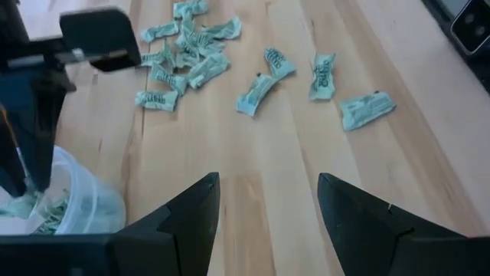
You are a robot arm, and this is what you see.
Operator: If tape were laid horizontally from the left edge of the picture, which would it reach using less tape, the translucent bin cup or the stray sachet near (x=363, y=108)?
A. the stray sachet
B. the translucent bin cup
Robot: B.
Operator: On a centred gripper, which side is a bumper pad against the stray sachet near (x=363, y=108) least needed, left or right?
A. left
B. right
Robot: A.
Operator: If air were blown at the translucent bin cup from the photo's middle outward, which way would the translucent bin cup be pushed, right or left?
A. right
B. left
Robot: B.
